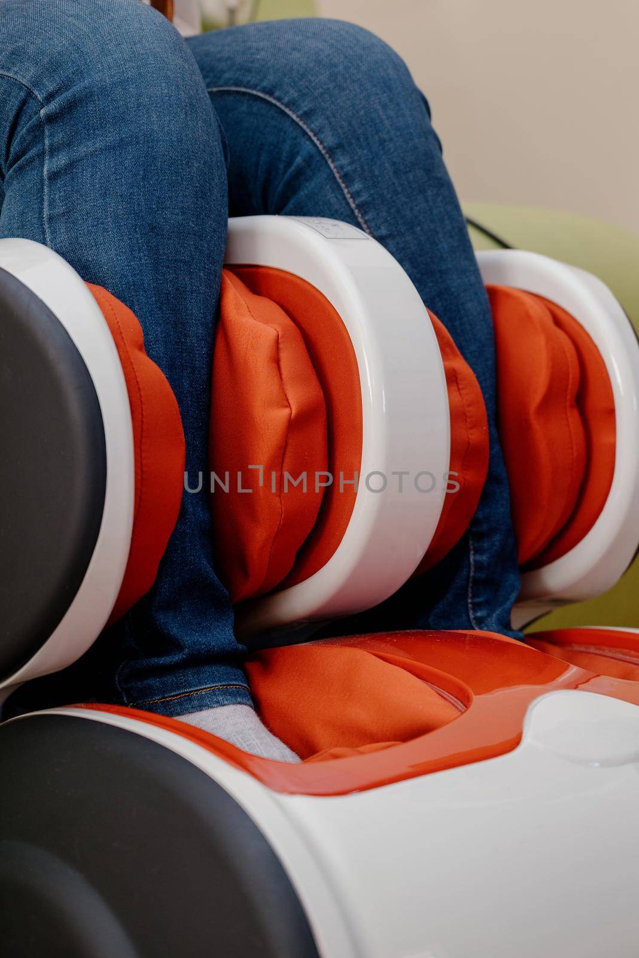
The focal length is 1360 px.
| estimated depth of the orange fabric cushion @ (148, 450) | 37.5 in. |
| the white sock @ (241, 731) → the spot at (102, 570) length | 6.4 in. |
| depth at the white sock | 38.8 in. |
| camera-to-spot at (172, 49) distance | 44.0 in. |
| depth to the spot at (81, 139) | 42.1 in. |
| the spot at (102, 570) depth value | 36.6 in. |
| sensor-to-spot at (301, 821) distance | 32.6 in. |
